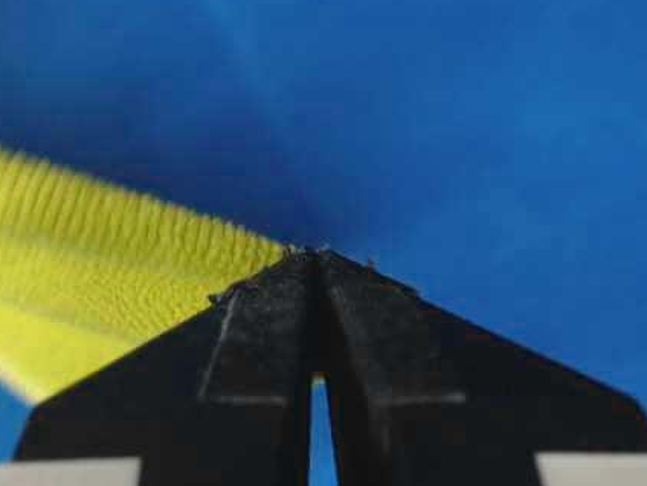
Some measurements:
- Pixel 307,260 from pixel 585,147, distance?
A: 4.6 inches B: 7.9 inches C: 2.6 inches
- B
- From the camera, how far is pixel 585,147?
A: 12.9 inches B: 9.2 inches
- A
- How far is pixel 543,378 from me, looking through this camera?
A: 5.3 inches B: 10.7 inches C: 7.6 inches D: 3.8 inches
- D
- Please report the distance between the lens and pixel 226,152.
A: 22.5 inches B: 12.8 inches
- B
- What's the length of the vector from pixel 226,152 to pixel 644,427?
A: 43.0 inches B: 9.9 inches C: 20.7 inches
- B
